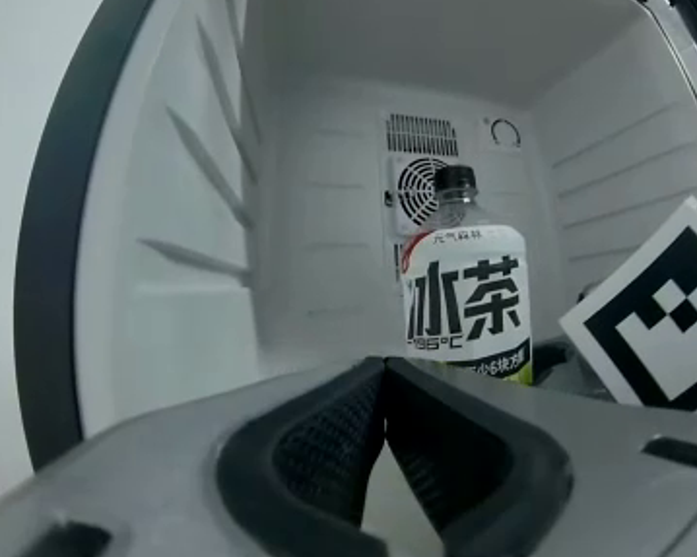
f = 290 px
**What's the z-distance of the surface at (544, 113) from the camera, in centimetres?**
The depth is 28.9 cm.

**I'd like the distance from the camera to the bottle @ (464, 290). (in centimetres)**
About 15.5 cm.

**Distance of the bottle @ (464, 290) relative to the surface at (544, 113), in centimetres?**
That's roughly 31.7 cm.

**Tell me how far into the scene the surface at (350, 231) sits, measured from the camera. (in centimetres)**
About 28.2 cm from the camera.

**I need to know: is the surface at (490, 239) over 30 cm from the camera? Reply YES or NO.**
NO.

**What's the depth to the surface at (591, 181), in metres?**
Estimated at 0.256 m.

